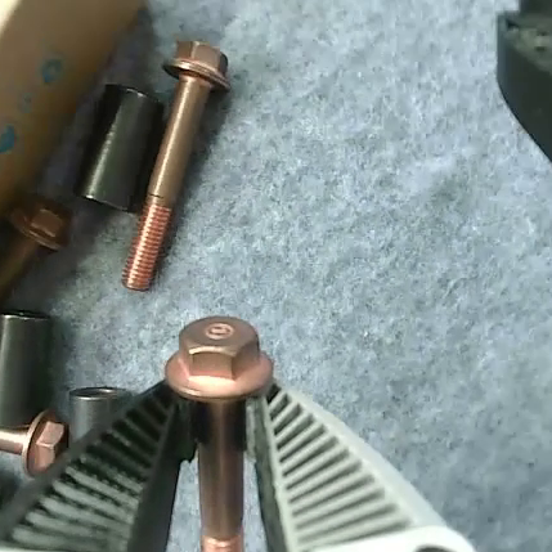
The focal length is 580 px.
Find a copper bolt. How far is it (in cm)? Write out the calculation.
Pixel: (198, 66)
Opposite edges: (162, 249), (203, 43)
Size in pixels = sqrt((203 - 162)^2 + (249 - 43)^2) = 210 px
True size: about 6.1 cm
Distance = focal length * true size / size in pixels = 580 * 6.1 / 210 = 16.8 cm
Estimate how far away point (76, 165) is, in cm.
18.5
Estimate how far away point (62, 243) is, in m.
0.177
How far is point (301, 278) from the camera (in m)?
0.180
